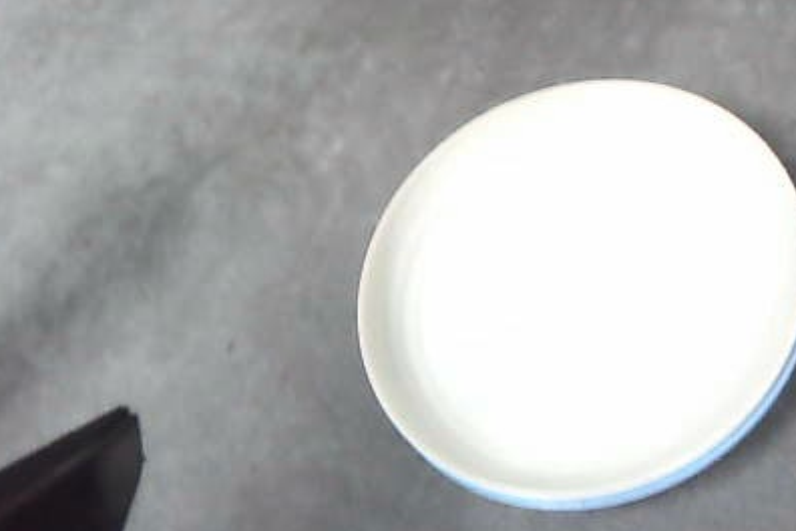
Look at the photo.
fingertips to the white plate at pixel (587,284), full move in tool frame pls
Right by 5.4cm / down by 11.0cm / forward by 27.8cm

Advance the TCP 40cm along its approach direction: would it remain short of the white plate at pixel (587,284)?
No

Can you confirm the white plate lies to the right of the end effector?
Yes

